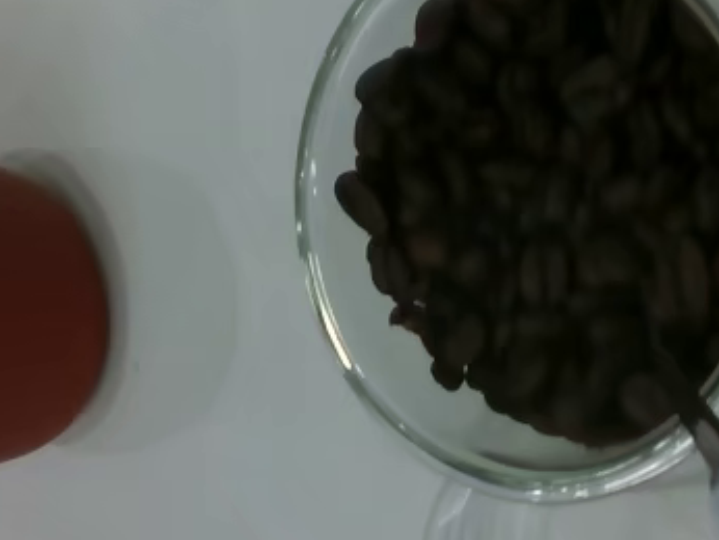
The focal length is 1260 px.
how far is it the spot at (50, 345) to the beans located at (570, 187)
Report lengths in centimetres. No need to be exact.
21 cm.
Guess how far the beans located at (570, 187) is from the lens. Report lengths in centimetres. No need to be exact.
19 cm.
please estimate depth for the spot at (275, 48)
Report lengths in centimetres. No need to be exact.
33 cm.
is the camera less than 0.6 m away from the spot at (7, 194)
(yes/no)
Yes.
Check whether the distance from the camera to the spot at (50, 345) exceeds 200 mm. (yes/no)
Yes.
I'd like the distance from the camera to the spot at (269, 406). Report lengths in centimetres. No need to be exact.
34 cm.
